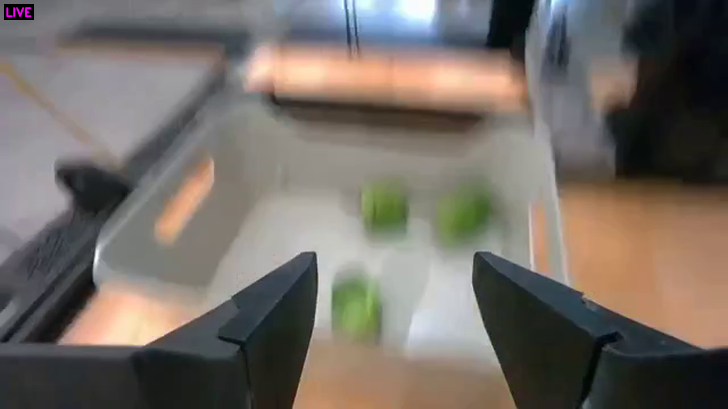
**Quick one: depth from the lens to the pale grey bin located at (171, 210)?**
7.8 inches

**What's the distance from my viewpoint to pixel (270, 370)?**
2.6 inches

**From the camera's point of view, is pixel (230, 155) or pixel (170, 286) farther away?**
pixel (230, 155)

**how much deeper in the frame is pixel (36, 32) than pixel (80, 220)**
96.0 inches

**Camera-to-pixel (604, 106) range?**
10.9 inches

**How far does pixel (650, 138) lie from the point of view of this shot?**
9.9 inches

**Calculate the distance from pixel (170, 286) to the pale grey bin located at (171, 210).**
1.6 inches

